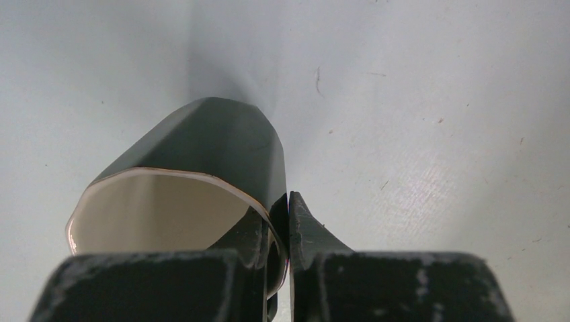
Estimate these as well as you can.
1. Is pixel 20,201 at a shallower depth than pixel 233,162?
No
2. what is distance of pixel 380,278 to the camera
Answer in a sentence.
Pixel 380,278 is at a depth of 3.2 centimeters.
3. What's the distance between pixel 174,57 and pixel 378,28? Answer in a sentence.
The distance separating pixel 174,57 and pixel 378,28 is roughly 13.6 centimeters.
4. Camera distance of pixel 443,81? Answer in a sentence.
Relative to the camera, pixel 443,81 sits at a depth of 20.8 centimeters.
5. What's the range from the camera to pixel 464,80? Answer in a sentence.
The camera is separated from pixel 464,80 by 20.9 centimeters.
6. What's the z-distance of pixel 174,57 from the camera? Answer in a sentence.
The depth at pixel 174,57 is 19.0 centimeters.
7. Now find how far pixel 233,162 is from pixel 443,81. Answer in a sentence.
In the real scene, pixel 443,81 and pixel 233,162 are separated by 17.2 centimeters, point to point.
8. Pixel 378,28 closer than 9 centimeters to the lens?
No
